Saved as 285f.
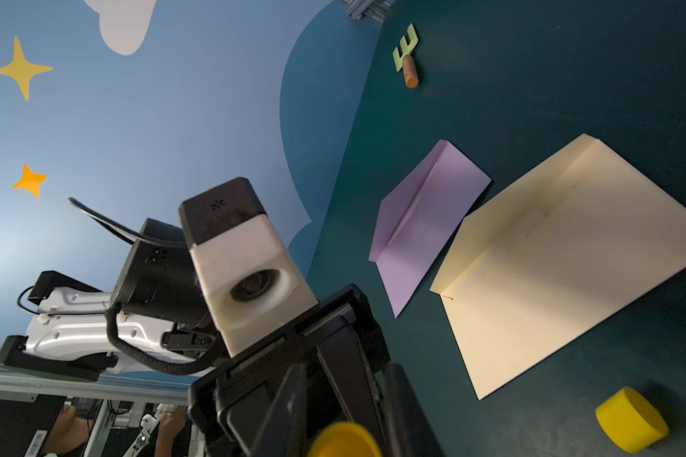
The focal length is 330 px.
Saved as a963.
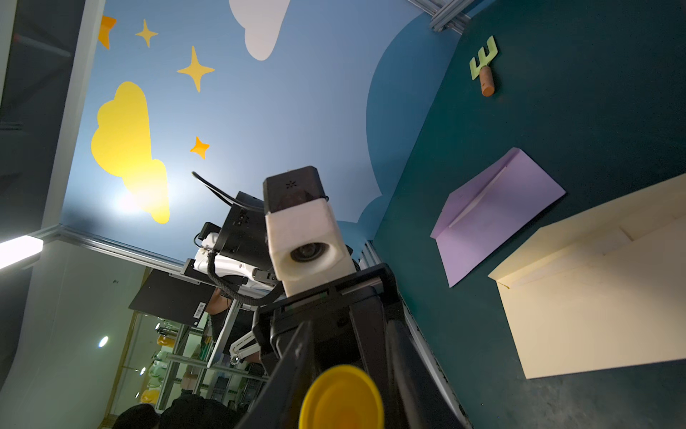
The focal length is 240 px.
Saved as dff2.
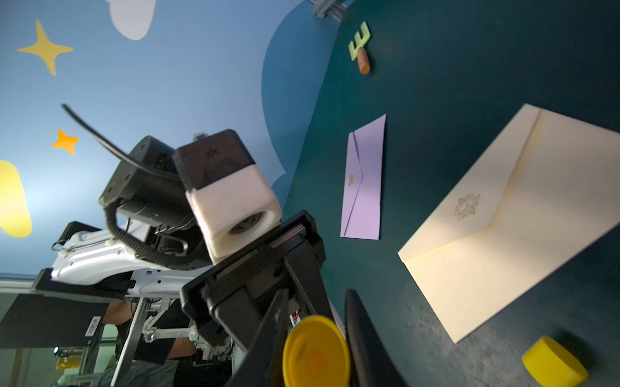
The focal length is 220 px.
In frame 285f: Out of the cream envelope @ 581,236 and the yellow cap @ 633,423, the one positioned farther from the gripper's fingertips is the cream envelope.
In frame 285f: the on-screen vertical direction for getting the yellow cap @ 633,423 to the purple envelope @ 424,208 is up
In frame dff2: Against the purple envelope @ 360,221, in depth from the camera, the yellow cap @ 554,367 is closer.
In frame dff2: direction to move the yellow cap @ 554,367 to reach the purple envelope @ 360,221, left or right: left
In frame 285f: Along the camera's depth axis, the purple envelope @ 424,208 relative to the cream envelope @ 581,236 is farther.
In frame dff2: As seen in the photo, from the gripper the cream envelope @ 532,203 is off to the right.
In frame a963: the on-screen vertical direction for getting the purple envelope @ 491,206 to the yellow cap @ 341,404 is down
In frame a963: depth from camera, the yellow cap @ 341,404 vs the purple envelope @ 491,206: closer
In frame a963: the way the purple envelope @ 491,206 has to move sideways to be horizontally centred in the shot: left.
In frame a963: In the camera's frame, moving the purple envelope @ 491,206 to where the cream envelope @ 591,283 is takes 10 millimetres to the right, 71 millimetres down and 151 millimetres back.
